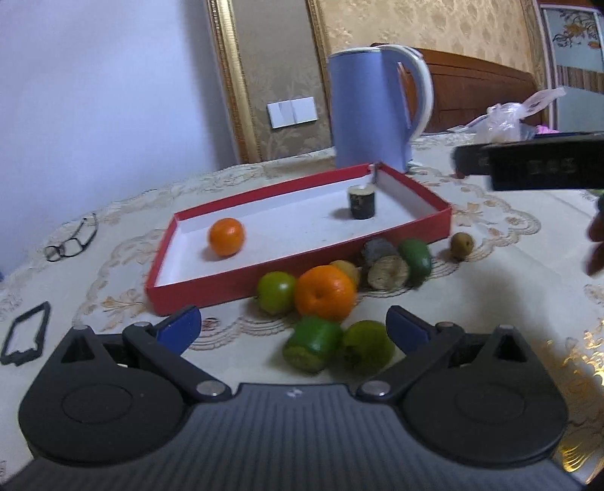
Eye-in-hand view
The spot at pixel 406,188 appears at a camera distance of 34.1 centimetres.
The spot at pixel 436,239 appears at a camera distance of 26.2 centimetres.
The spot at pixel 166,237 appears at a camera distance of 33.1 centimetres.
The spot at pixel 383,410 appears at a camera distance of 5.2 centimetres.
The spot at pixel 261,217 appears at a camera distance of 38.6 centimetres.
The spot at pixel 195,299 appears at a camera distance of 24.0 centimetres.
